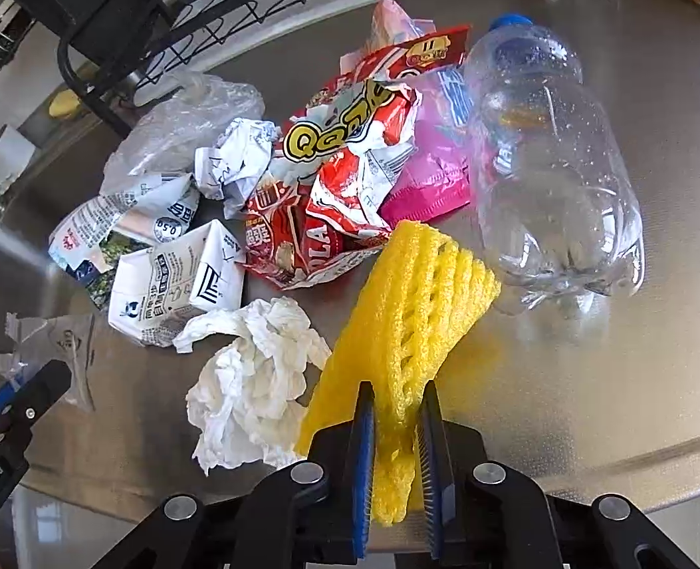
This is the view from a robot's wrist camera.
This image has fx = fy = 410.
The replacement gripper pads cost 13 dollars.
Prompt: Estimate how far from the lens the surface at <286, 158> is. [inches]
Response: 8.0 inches.

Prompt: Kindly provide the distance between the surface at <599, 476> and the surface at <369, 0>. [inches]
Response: 13.1 inches.

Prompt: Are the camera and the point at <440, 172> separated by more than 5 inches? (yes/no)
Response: Yes.

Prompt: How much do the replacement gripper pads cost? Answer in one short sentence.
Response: The replacement gripper pads cost 13 dollars.

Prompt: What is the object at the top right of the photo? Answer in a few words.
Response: A clear plastic bottle

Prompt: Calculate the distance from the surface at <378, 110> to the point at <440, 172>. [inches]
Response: 1.9 inches.

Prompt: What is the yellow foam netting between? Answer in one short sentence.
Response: The yellow foam netting is between the gripper's two jaws.

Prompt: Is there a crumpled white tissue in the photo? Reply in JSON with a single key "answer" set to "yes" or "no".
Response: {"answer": "yes"}

